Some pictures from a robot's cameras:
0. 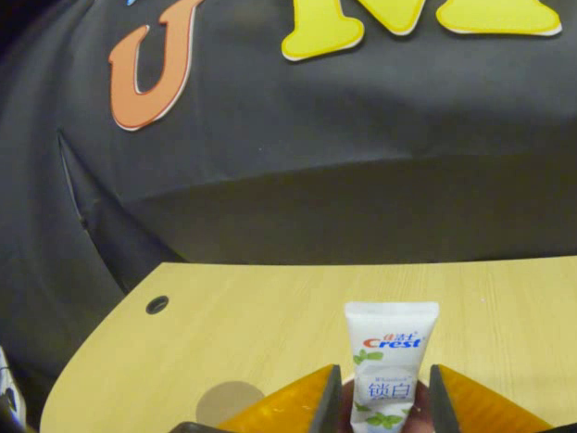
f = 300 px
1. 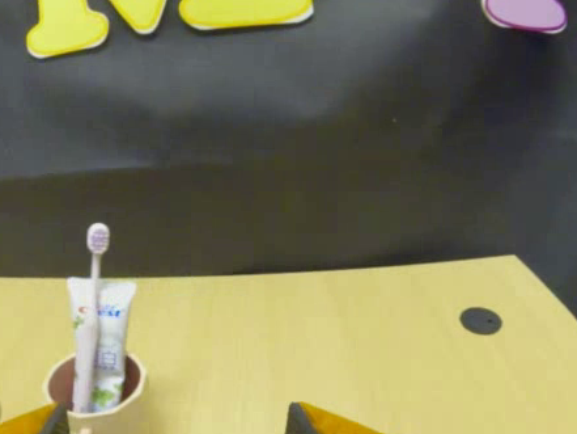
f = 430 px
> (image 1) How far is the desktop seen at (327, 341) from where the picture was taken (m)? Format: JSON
{"value_m": 0.449}
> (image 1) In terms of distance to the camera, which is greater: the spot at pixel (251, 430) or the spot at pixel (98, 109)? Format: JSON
{"value": "spot at pixel (98, 109)"}
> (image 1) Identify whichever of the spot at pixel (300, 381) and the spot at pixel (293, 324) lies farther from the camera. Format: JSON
{"value": "spot at pixel (293, 324)"}
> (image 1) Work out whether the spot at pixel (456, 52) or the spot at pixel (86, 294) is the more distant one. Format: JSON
{"value": "spot at pixel (456, 52)"}
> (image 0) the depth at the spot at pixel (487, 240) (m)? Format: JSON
{"value_m": 0.348}
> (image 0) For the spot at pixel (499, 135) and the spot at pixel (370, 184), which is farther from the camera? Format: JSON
{"value": "spot at pixel (370, 184)"}
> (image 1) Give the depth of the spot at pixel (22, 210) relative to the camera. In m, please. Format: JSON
{"value_m": 0.503}
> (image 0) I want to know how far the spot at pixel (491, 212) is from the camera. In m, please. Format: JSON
{"value_m": 0.324}
